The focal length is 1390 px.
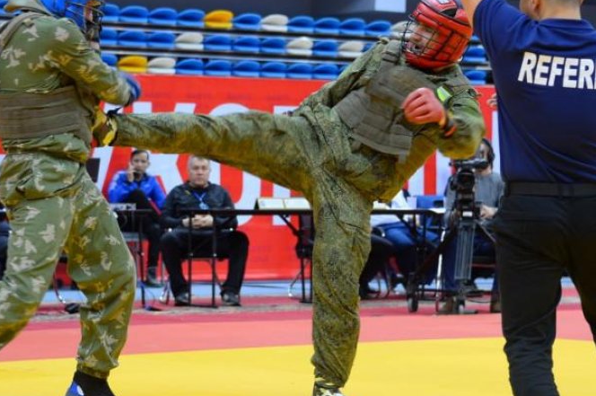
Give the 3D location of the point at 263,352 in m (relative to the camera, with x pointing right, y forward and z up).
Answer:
(-0.24, 9.58, -1.06)

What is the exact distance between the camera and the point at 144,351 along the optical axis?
9.58 meters

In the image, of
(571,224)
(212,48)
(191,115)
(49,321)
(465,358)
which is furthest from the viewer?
(212,48)

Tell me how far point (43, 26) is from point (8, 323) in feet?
4.25

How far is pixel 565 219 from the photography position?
5.12 metres

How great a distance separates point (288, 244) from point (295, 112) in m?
9.96

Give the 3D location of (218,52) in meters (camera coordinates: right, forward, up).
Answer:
(-1.13, 19.73, 2.07)

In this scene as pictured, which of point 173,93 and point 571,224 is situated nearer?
point 571,224

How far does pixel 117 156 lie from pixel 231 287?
2.63 meters

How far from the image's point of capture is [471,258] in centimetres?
1341

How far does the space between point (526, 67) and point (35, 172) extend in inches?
86.9

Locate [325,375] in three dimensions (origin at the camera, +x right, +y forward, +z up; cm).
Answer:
(13, 658, -83)

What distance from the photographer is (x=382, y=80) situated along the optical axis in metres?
6.68

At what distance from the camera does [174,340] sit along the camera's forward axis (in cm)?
1038

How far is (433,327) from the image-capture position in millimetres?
11815

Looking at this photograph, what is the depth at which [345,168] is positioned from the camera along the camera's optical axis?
662 cm

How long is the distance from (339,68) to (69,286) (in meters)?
7.02

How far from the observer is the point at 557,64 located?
5.11 meters

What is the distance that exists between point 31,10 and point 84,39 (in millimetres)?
293

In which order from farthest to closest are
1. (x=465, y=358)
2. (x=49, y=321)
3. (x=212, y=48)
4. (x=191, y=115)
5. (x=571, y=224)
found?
(x=212, y=48) > (x=49, y=321) > (x=465, y=358) > (x=191, y=115) > (x=571, y=224)

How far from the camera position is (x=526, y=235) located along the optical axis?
5162mm

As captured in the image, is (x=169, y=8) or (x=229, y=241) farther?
(x=169, y=8)
